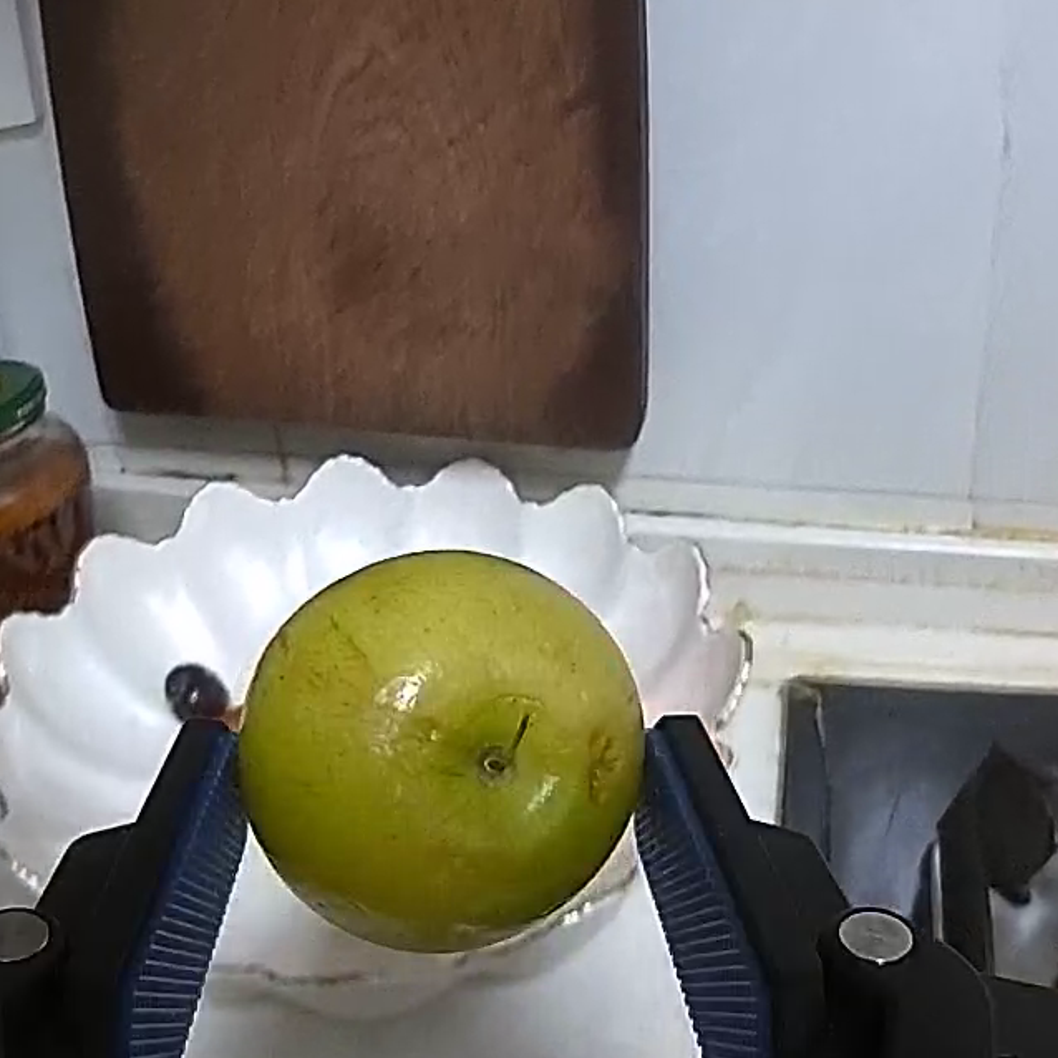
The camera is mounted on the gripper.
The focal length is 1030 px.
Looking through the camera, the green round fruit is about 10.3 cm away.
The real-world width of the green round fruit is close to 4.6 cm.
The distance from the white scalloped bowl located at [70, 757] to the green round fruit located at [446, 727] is 31.8 cm.
